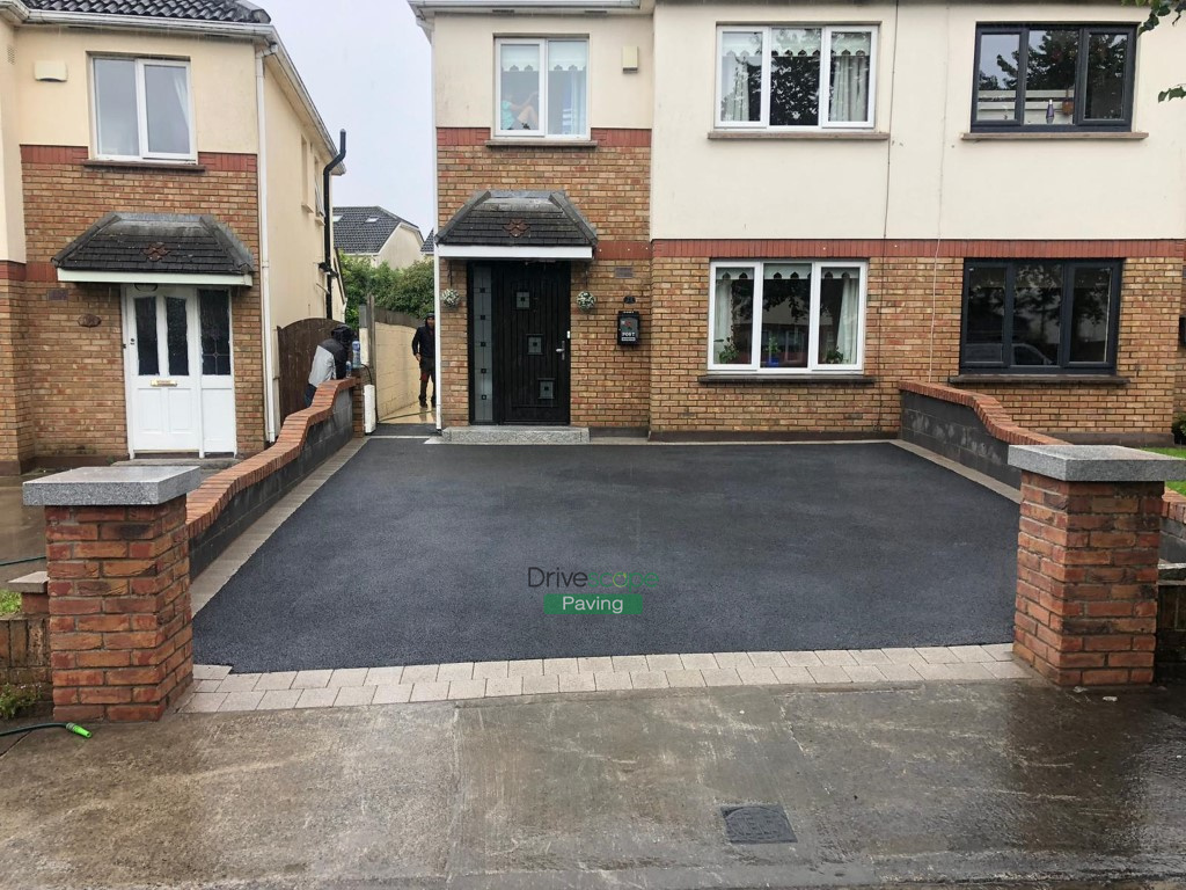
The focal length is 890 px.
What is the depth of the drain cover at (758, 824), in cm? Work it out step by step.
Endpoints: (724, 827), (791, 824)
True size: about 24.4 cm
Apparent size = sqrt((791 - 724)^2 + (827 - 824)^2) = 67 px
Distance from the camera = focal length * true size / apparent size = 890 * 24.4 / 67 = 324.1 cm
